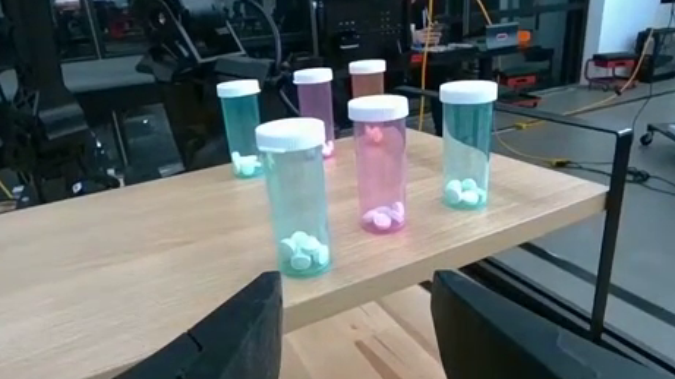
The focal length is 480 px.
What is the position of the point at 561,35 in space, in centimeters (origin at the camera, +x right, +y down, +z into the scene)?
(224.1, -153.8, 485.2)

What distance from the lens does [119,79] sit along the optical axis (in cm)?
97.3

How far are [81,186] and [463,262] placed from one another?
581 millimetres

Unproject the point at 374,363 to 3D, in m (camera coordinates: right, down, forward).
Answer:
(0.027, 0.131, 0.353)

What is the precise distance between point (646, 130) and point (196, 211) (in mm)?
3889

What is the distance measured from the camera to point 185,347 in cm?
6.7

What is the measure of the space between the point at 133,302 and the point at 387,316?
0.26m

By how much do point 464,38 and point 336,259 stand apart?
9.329 ft

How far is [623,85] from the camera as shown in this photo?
15.350 ft

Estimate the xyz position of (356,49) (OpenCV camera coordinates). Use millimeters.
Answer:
(91, -685, 2339)

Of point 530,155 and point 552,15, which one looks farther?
point 552,15

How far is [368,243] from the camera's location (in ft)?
0.73

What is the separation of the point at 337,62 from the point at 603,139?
7.158 ft

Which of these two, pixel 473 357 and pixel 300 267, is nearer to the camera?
pixel 473 357

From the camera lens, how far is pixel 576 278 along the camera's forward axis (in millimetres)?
1878

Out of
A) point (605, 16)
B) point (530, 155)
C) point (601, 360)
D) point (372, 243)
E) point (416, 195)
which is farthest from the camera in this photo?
point (605, 16)

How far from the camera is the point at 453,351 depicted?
0.300ft

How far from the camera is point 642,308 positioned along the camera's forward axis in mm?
1677

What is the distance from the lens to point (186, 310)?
0.18 metres

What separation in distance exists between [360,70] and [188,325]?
9.35 inches

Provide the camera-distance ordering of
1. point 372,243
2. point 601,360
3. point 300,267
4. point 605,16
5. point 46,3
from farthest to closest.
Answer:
1. point 605,16
2. point 46,3
3. point 372,243
4. point 300,267
5. point 601,360

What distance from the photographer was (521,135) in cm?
366.1

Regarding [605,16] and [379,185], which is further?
[605,16]
